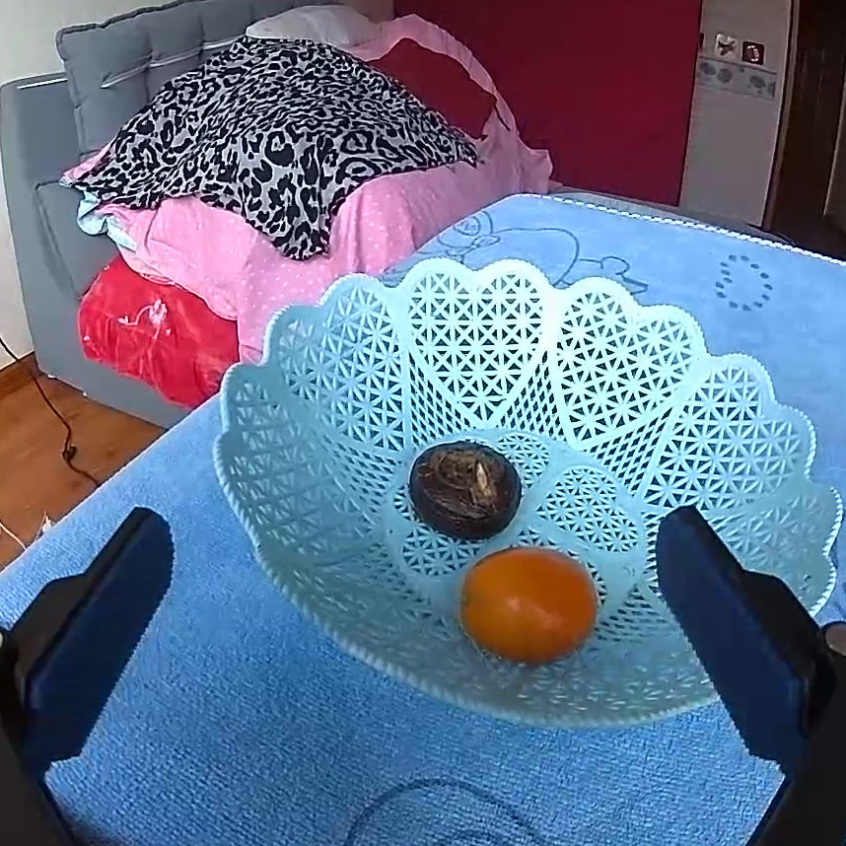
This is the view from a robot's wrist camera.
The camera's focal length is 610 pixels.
**Question:** distance from camera to the pale teal lattice basket at 613,351?
A) 6.4 cm
B) 13.2 cm
C) 27.2 cm
**Answer:** C) 27.2 cm

**Question:** distance from camera to the orange kumquat at 529,604?
A) 15.7 cm
B) 9.6 cm
**Answer:** A) 15.7 cm

**Question:** distance from camera to the blue towel at 268,765?
A) 7.2 cm
B) 24.0 cm
C) 13.2 cm
**Answer:** C) 13.2 cm

**Question:** distance from camera to the dark brown round fruit at 465,491?
A) 20.2 cm
B) 44.3 cm
C) 29.9 cm
**Answer:** A) 20.2 cm

**Question:** What width must the gripper clear to close on the dark brown round fruit at 465,491?
A) 2.5 cm
B) 4.0 cm
**Answer:** B) 4.0 cm

**Question:** Report the point-to-point distance between the orange kumquat at 529,604 and the dark brown round fruit at 465,491.
A) 5.2 cm
B) 9.5 cm
**Answer:** A) 5.2 cm

